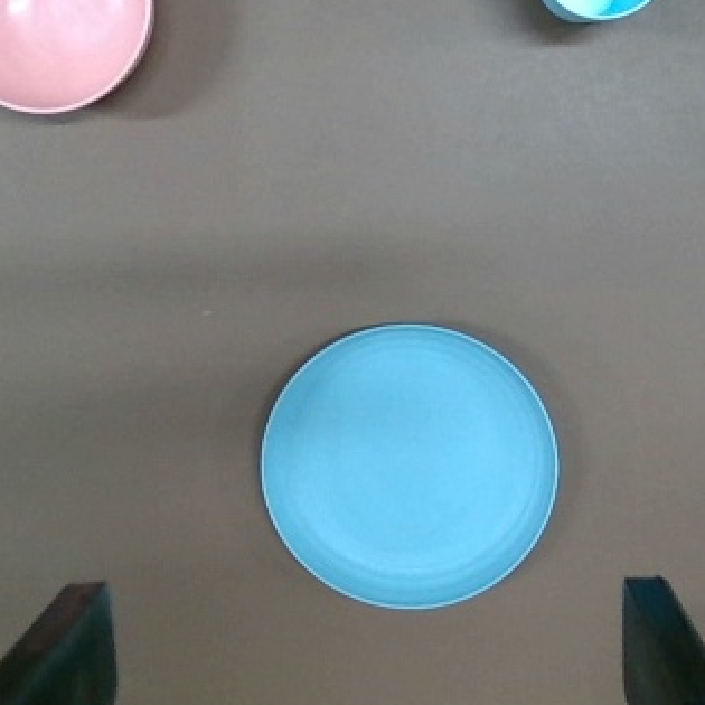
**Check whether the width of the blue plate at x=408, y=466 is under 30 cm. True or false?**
True

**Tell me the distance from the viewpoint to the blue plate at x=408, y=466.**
605 mm, roughly.

